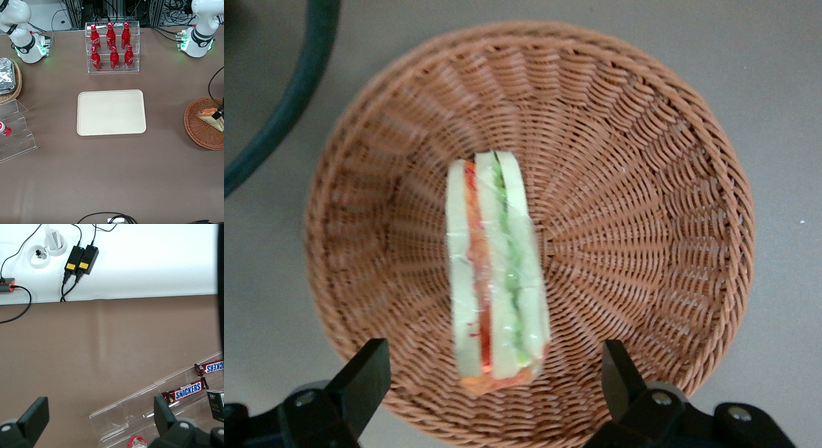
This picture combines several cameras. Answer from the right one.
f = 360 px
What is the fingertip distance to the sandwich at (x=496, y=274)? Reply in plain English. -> Approximately 0.040 meters.
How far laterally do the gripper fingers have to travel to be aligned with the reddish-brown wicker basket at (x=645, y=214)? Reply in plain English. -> 0.101 meters to the right or so.
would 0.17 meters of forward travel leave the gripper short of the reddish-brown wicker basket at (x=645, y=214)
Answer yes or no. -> No
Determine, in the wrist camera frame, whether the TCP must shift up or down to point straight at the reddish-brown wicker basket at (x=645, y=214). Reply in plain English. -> Shift up, then it points at the reddish-brown wicker basket at (x=645, y=214).
